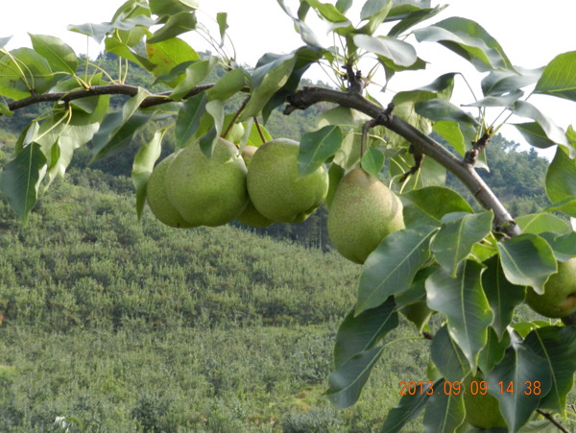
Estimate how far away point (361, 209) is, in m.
1.167
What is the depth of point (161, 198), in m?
1.245
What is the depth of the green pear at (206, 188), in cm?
120.1
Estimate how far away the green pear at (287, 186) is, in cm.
118.6
